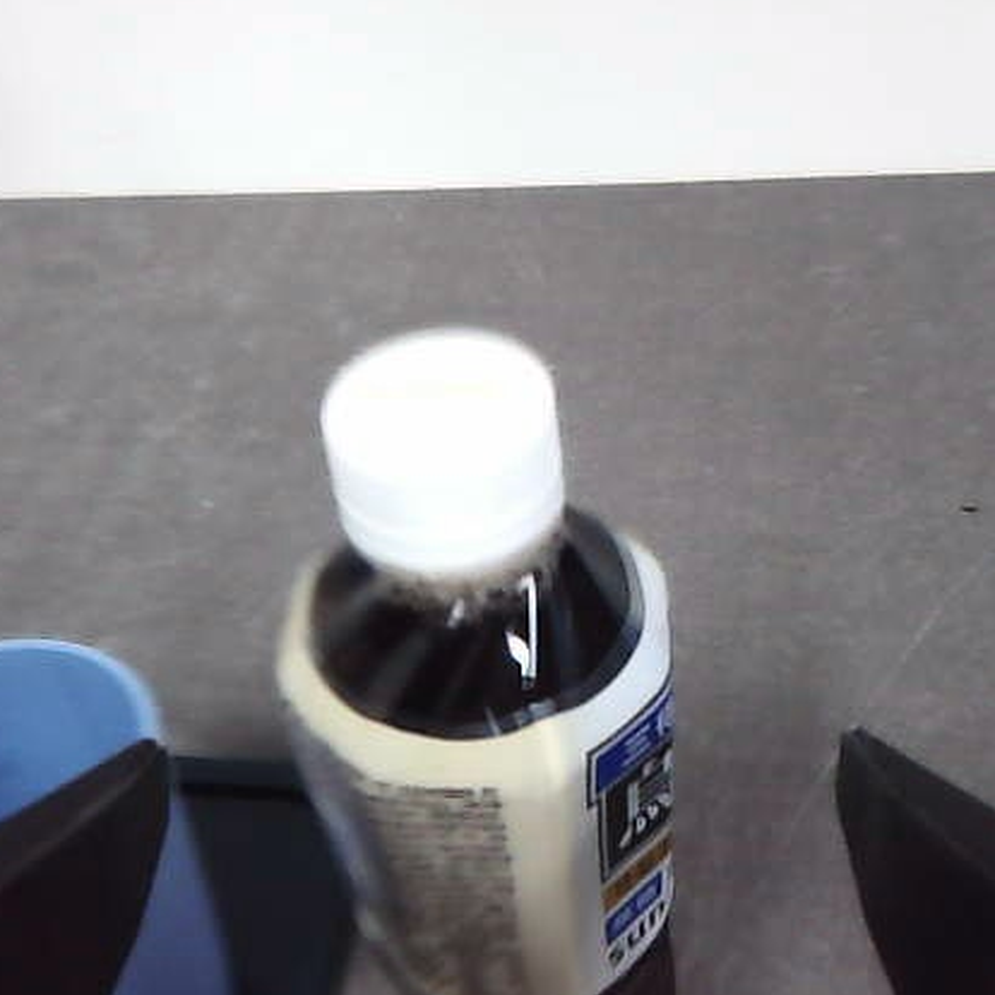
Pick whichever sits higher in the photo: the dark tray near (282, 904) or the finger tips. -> the finger tips
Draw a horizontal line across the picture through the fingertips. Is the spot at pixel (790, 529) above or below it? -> above
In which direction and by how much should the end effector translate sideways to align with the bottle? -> 5 mm left
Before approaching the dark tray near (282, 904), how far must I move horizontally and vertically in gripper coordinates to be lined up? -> 63 mm left, 144 mm down
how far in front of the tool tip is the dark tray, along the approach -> 143 mm
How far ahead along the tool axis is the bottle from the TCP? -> 23 mm
